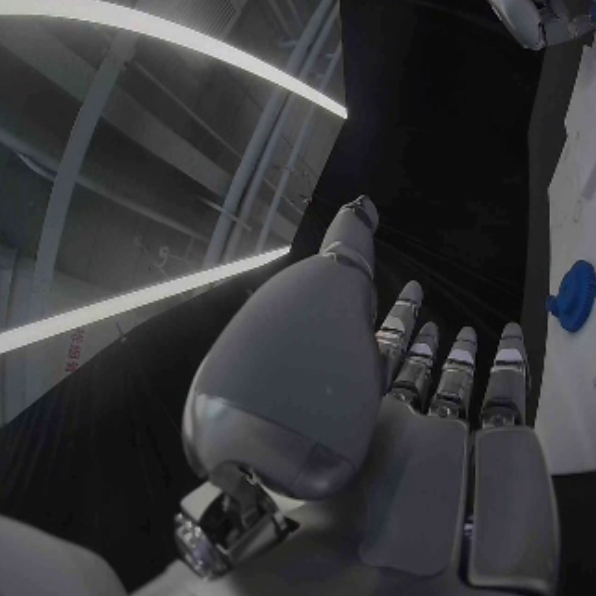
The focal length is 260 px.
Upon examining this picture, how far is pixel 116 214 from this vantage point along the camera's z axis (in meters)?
1.977

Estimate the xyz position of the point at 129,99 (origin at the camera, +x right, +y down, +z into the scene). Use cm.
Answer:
(-148.2, -123.5, 158.1)

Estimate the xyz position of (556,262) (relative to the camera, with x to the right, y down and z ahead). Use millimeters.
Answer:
(317, -20, 202)

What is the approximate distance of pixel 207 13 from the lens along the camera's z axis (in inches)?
64.58

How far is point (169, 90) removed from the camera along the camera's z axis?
5.919 ft

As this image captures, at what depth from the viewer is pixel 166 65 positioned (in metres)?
1.669

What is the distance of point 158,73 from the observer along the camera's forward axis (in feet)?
5.453

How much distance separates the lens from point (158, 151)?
2.012m

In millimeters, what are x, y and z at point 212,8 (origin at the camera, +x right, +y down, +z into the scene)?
(-915, -2109, 1642)

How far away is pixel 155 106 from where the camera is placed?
1790 mm

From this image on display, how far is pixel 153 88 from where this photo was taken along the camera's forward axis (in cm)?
169.6

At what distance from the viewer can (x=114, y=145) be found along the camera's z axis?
66.40 inches
